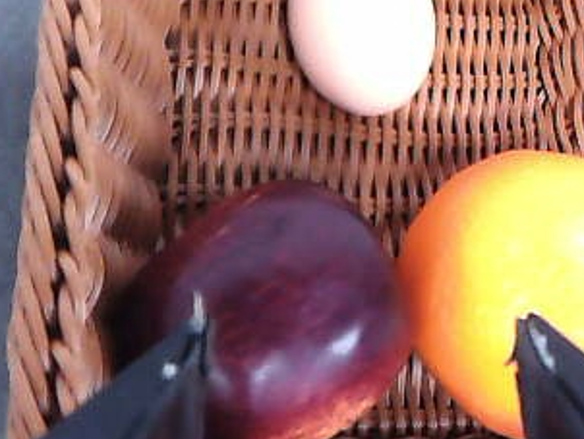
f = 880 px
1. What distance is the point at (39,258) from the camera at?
Roughly 0.19 metres.
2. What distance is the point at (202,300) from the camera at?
Roughly 0.19 metres.
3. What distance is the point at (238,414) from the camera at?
Roughly 0.19 metres.
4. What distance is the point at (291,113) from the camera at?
Roughly 0.27 metres.
